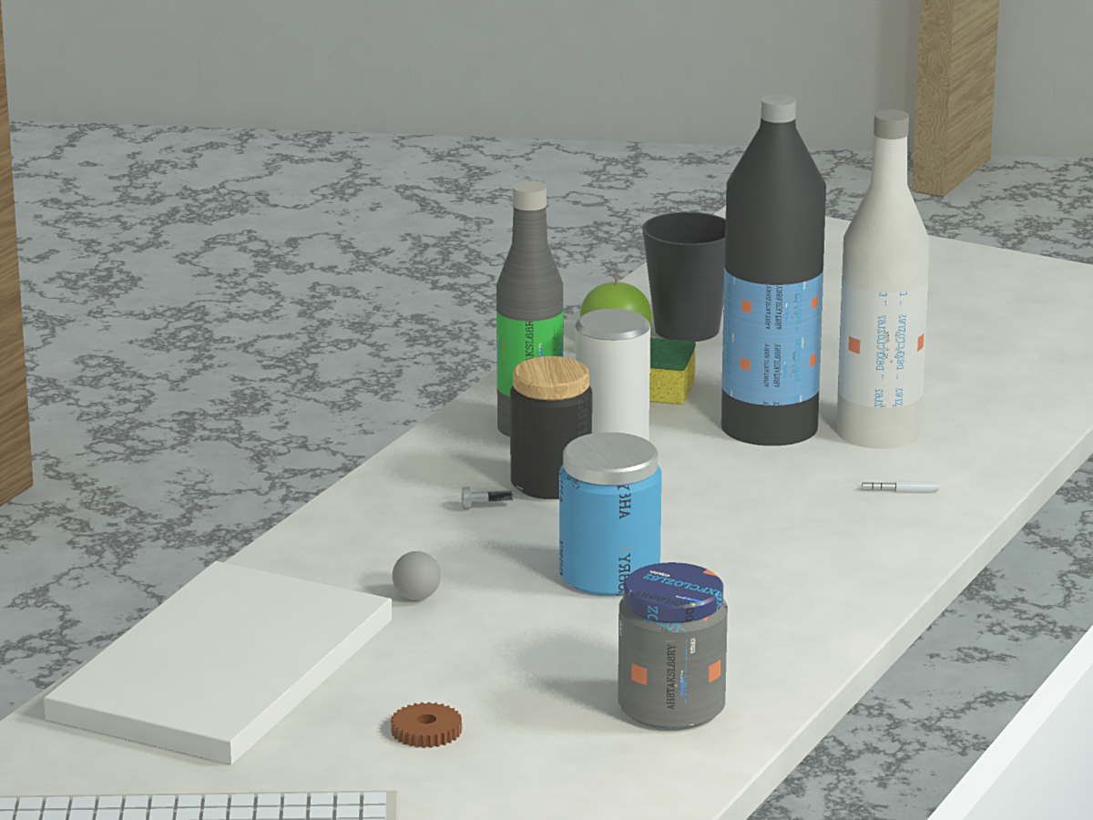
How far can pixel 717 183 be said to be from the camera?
603.9cm

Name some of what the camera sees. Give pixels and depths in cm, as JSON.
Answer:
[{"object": "cup", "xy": [686, 273], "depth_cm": 324.7}, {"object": "bolt", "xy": [484, 497], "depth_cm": 293.9}]

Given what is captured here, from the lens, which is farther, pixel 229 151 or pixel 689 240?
pixel 229 151

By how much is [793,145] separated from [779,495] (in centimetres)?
30.5

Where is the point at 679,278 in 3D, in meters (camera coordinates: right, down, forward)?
(0.126, -0.125, 3.251)

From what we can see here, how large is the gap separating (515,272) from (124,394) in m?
2.247

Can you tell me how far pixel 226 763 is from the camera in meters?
2.539

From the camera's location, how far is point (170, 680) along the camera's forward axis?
2618mm

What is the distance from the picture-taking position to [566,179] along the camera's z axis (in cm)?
605.7

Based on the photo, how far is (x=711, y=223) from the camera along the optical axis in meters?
3.305

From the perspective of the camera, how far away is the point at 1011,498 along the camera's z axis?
9.719ft

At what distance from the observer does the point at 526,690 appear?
2.645 meters

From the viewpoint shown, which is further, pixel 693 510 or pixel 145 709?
pixel 693 510

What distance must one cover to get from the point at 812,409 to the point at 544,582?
380 millimetres

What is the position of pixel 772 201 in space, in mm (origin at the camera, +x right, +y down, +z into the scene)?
(197, -181, 2971)

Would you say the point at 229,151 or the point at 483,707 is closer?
the point at 483,707

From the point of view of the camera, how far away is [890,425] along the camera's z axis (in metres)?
3.050

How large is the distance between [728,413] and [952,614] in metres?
1.510
